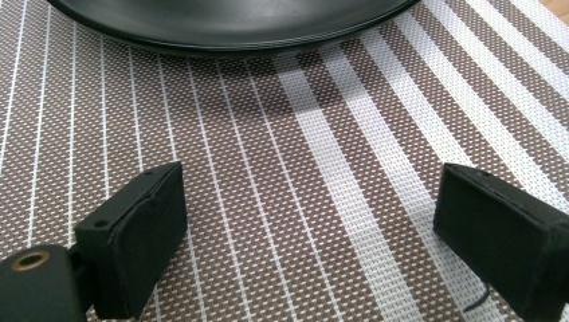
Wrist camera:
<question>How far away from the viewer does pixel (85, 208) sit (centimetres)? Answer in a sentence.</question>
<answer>The estimated depth of pixel (85, 208) from the camera is 10.2 centimetres.</answer>
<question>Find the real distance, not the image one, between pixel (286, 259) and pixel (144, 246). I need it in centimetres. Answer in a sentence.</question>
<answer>A string stretched from pixel (286, 259) to pixel (144, 246) would measure 4.5 centimetres.</answer>
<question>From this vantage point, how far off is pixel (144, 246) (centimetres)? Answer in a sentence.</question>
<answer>Pixel (144, 246) sits 6.6 centimetres from the camera.</answer>
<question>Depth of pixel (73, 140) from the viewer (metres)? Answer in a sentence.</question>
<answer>The depth of pixel (73, 140) is 0.116 metres.</answer>
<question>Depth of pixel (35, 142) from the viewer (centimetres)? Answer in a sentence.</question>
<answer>Pixel (35, 142) lies at roughly 11.5 centimetres from the camera.</answer>
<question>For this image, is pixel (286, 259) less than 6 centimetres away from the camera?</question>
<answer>no</answer>
